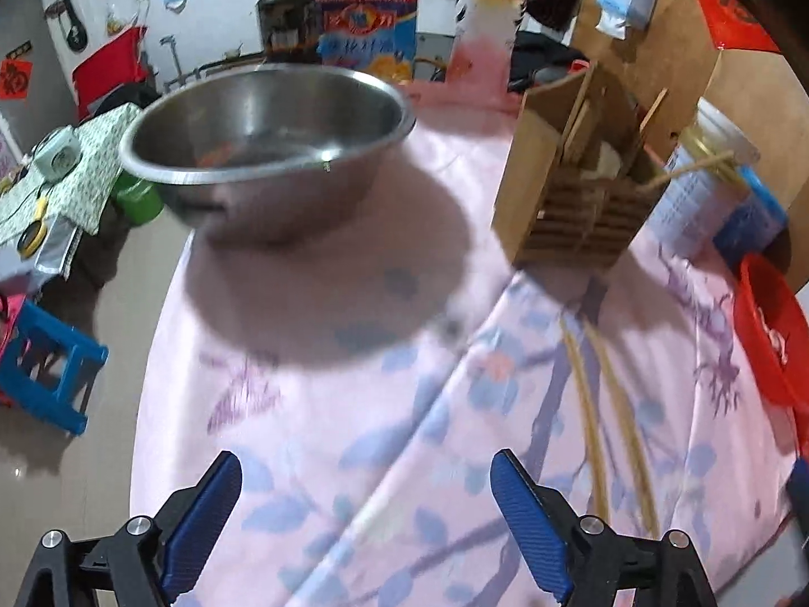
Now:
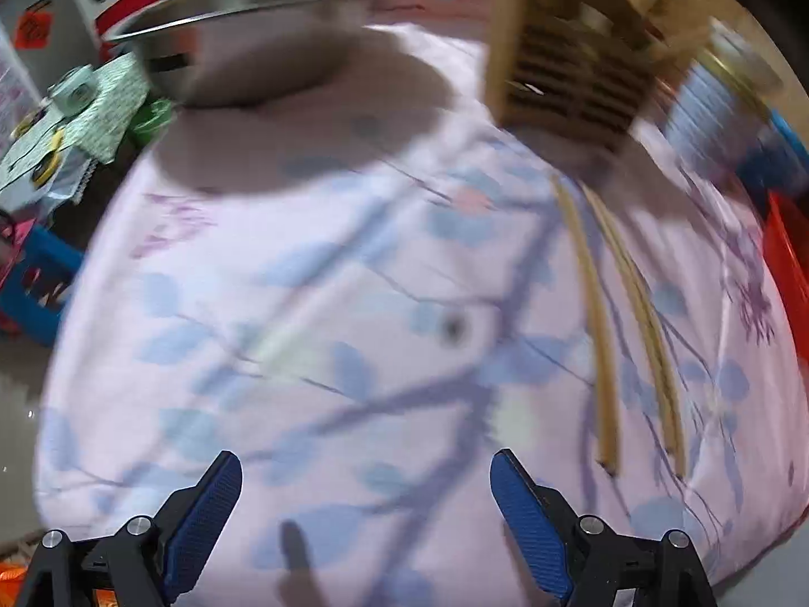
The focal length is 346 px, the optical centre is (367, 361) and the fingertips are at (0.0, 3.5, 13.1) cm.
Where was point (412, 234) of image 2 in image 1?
[459, 409]
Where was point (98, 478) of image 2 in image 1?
out of view
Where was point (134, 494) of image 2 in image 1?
out of view
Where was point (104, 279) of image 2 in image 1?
[182, 451]
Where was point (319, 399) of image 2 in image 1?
[409, 550]
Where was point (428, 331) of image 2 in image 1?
[480, 491]
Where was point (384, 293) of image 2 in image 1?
[445, 465]
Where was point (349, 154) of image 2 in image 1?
[392, 319]
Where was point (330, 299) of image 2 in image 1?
[407, 474]
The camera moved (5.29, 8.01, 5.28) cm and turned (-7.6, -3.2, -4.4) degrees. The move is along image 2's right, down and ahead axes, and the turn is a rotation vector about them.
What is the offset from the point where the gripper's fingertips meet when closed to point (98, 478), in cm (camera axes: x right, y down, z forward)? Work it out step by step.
In image 1: out of view, so can't triangulate
Depth by eye ≈ 13.8 cm
Right of the camera ≈ -14.7 cm
Down from the camera ≈ 6.4 cm
Offset = (right, down, depth) - fingertips = (-14.7, 6.4, 13.8) - (0.0, 3.5, 13.1) = (-14.7, 2.9, 0.7) cm
Between the fingers? no
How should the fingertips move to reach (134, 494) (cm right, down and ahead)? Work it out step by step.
In image 1: out of view, so can't triangulate
Depth by eye ≈ 13.7 cm
Right of the camera ≈ -11.9 cm
Down from the camera ≈ 6.8 cm
Offset = (right, down, depth) - fingertips = (-11.9, 6.8, 13.7) - (0.0, 3.5, 13.1) = (-11.9, 3.3, 0.6) cm
Between the fingers? no
